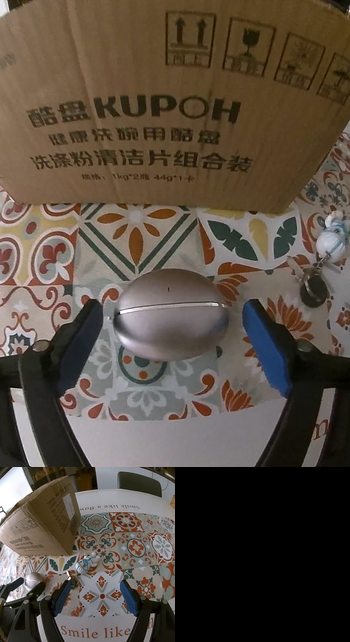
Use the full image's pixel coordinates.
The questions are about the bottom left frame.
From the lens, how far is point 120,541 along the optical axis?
190 millimetres

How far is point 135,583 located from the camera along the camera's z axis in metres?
0.138

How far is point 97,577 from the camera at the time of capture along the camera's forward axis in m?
0.162

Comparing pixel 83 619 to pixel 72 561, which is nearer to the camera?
pixel 83 619

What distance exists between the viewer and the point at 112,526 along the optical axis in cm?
21.8

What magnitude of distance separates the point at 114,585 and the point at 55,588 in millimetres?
127

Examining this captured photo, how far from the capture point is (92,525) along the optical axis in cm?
23.4

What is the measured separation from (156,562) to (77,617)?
0.213m

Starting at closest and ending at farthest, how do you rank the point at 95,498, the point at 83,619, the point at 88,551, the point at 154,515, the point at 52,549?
the point at 83,619
the point at 52,549
the point at 88,551
the point at 154,515
the point at 95,498

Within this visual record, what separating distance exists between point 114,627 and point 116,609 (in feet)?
0.133

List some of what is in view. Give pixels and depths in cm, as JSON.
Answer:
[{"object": "keys", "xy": [72, 582], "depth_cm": 15.7}]

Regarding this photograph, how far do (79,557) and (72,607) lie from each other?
0.110 meters

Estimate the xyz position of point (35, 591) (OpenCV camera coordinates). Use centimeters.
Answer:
(-9.3, 6.1, 11.4)

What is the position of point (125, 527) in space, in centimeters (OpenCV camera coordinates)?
(10.6, -7.9, 21.0)

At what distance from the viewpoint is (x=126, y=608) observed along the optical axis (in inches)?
4.70

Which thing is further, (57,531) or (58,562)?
(58,562)

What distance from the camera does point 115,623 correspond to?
109mm

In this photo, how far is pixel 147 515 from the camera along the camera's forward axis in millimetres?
224
